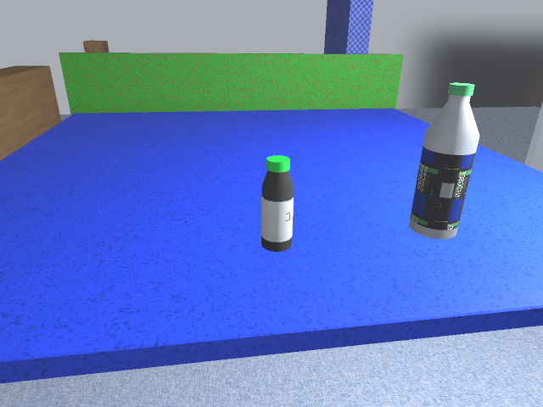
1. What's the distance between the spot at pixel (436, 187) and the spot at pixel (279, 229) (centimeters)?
22.7 centimeters
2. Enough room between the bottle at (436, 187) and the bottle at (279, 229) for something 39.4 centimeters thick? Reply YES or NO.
NO
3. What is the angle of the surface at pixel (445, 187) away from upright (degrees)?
0°
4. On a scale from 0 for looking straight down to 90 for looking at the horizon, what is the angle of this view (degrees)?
66°
